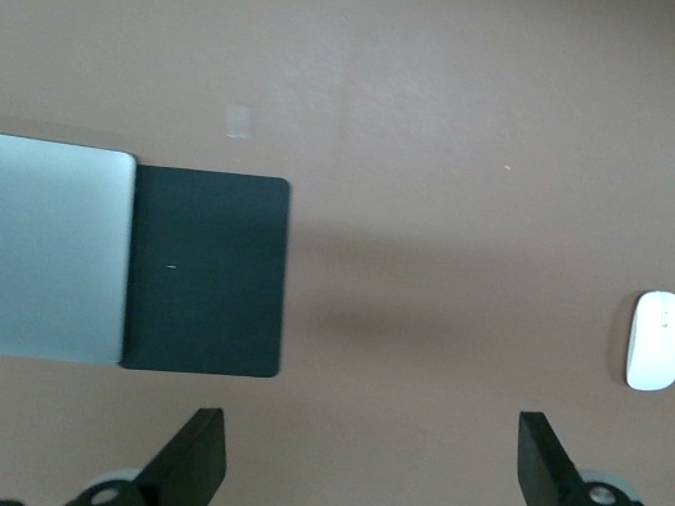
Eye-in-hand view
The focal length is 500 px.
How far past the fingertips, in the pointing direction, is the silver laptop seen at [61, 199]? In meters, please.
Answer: 0.305
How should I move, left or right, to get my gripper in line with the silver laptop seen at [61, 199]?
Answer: left
